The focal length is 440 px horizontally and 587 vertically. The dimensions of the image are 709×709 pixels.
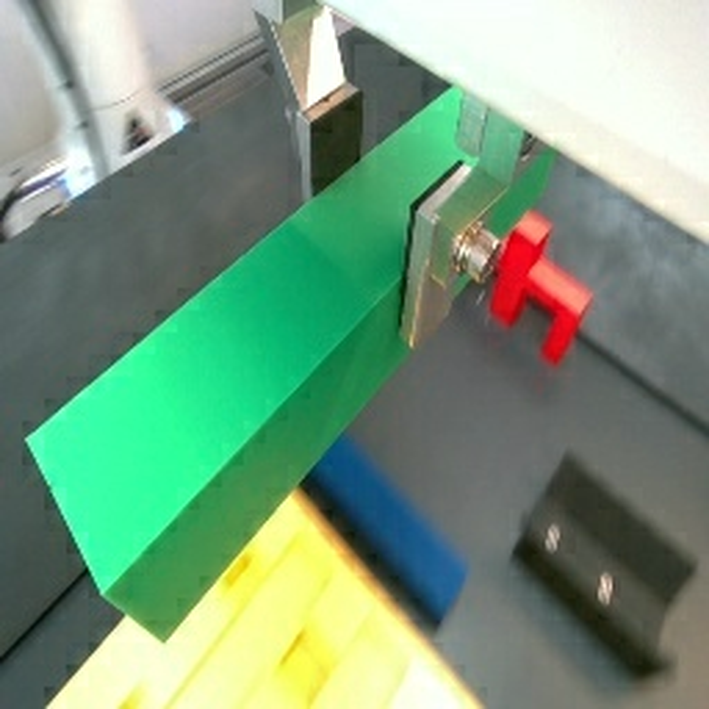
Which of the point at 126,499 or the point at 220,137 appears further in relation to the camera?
the point at 220,137

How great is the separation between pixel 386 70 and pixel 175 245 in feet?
1.119

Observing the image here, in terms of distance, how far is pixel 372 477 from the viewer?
15.43 inches

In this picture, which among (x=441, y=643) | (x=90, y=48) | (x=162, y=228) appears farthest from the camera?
(x=90, y=48)

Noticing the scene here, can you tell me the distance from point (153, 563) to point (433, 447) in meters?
0.373

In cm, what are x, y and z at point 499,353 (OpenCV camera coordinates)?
(18.1, -0.4, 50.9)

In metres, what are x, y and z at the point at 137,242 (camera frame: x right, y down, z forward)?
(-0.196, -0.081, 0.404)

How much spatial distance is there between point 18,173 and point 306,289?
73.0cm

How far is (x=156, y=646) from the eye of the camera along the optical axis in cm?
30.8

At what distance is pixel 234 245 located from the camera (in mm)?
459

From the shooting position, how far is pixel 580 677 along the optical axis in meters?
0.352

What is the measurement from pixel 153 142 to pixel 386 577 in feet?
1.522

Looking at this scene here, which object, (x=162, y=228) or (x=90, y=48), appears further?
(x=90, y=48)

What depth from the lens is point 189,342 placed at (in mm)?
126

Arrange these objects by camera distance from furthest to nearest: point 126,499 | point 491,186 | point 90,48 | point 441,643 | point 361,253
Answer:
point 90,48, point 441,643, point 361,253, point 491,186, point 126,499

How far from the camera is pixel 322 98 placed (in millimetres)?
148

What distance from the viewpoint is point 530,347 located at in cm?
51.3

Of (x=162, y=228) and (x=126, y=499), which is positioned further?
(x=162, y=228)

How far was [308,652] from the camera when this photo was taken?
1.079 feet

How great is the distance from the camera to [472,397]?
1.574 ft

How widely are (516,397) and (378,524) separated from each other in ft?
0.685

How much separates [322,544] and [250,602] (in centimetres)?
6.4

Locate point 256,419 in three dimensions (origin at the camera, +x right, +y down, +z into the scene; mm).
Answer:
(-24, 12, 116)
